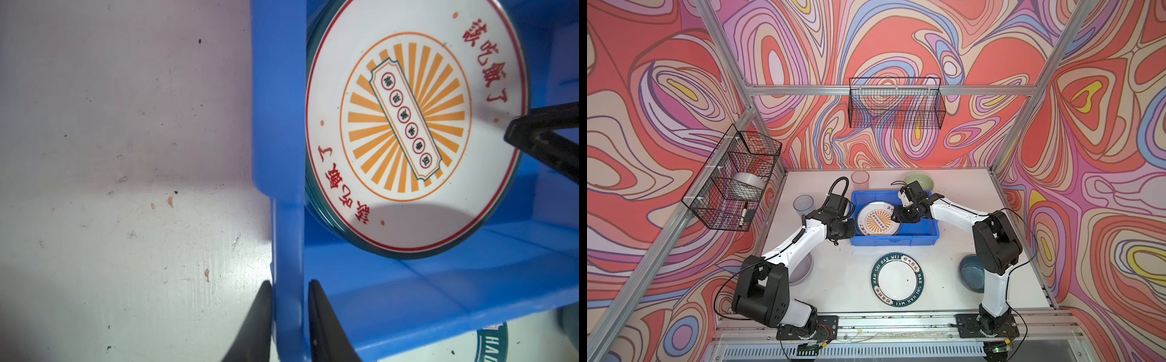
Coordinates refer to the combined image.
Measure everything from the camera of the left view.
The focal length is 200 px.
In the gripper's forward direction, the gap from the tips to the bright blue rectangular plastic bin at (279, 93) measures 1.8 centimetres.
